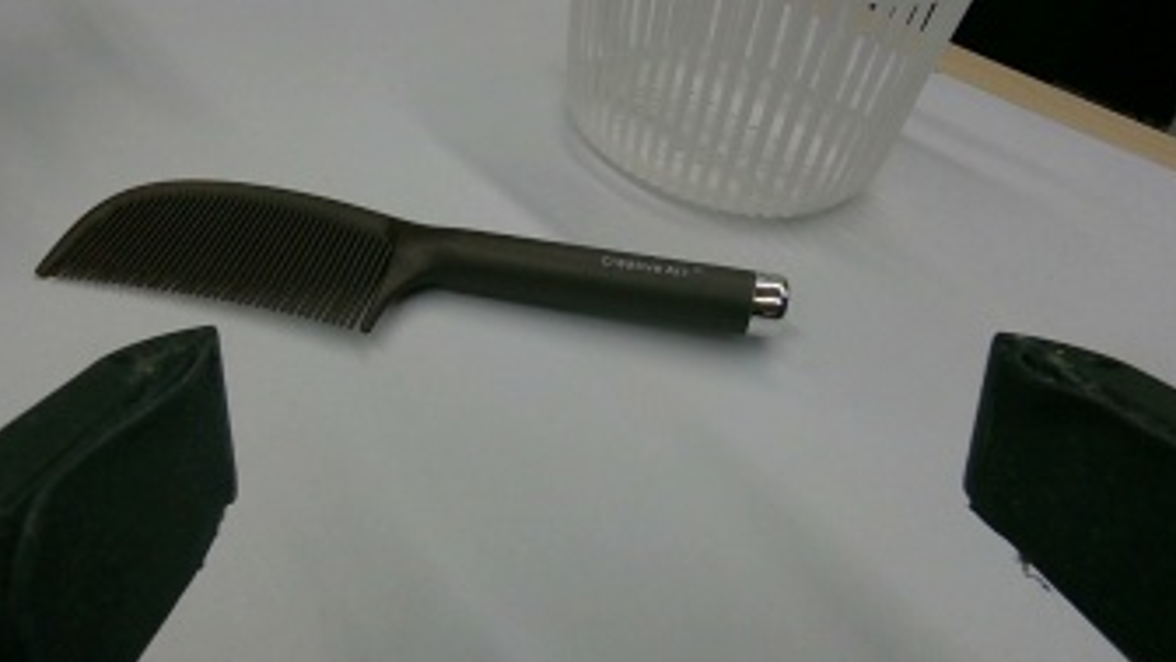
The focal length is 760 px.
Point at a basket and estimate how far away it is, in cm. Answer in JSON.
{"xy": [775, 36], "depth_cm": 22.0}
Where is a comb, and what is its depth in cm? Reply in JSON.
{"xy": [390, 260], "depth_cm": 22.6}
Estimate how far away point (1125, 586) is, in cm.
7.1
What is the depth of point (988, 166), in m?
0.312
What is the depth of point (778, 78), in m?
0.229
